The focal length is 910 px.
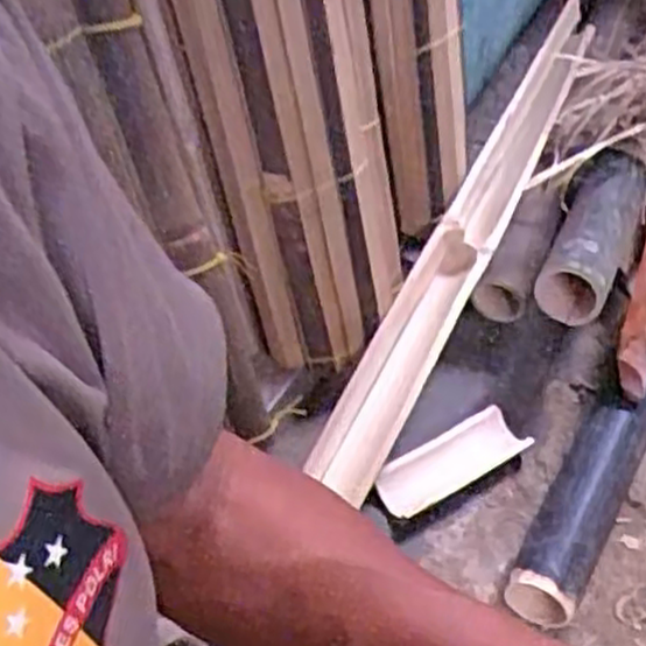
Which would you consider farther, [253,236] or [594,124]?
[594,124]

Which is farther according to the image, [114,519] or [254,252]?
[254,252]

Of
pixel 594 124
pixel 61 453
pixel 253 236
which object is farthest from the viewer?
pixel 594 124

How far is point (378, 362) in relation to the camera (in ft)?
3.130

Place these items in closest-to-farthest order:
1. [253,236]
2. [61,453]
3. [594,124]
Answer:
[61,453] < [253,236] < [594,124]

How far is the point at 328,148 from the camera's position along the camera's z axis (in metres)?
0.828

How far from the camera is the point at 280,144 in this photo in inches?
32.45

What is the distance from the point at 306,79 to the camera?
0.804 metres

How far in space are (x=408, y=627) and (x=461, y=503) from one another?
496 millimetres

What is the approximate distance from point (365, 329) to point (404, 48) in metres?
0.276

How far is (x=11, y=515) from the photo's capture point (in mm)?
222

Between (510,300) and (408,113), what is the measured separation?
0.728 feet

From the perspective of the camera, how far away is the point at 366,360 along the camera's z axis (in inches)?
37.19

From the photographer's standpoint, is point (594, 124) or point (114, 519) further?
point (594, 124)

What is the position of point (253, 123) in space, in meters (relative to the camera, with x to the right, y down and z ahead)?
(-0.054, -0.165, 0.820)

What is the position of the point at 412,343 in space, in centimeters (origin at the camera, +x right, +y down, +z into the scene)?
(9.7, 2.3, 98.1)

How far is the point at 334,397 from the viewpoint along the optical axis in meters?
0.945

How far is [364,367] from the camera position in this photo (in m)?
0.945

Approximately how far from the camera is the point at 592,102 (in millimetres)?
1048

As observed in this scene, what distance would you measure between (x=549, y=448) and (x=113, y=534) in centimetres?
77.1

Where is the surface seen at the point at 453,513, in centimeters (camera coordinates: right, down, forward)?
(12.9, 18.9, 88.2)

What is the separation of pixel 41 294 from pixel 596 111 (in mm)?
939

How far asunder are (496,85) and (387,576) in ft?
2.997
